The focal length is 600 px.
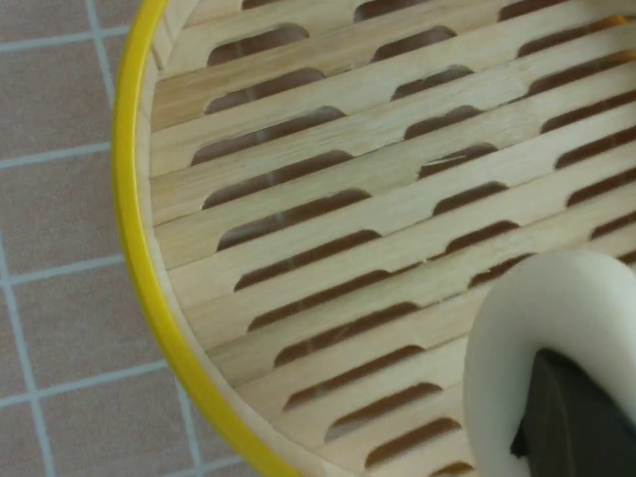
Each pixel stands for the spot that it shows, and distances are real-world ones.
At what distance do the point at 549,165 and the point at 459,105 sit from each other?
1.56 inches

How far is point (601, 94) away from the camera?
21.8 cm

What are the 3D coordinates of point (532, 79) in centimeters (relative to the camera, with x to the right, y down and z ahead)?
(7.7, -5.7, 21.4)

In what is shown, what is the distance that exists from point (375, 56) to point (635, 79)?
0.324ft

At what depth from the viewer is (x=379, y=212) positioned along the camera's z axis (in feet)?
0.66

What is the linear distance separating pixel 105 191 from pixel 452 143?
0.12 m

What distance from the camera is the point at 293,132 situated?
7.95 inches

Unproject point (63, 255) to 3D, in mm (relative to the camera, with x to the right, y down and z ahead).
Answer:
(-89, 6, 216)

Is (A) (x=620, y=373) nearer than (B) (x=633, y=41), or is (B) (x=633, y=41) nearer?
(A) (x=620, y=373)

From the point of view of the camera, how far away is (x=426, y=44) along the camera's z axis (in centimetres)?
21.2

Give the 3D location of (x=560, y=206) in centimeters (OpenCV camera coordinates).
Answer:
(8.8, -1.2, 21.2)

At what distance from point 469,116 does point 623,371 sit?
5.41 inches

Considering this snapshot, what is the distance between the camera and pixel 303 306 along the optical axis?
0.641 feet

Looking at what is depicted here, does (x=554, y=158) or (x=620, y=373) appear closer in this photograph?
(x=620, y=373)

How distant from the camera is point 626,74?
8.62 inches

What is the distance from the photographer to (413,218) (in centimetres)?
20.3

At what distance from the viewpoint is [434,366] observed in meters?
0.20

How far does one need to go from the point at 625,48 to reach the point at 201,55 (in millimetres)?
154

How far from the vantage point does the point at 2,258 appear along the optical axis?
0.21m

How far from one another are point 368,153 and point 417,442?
0.326 ft
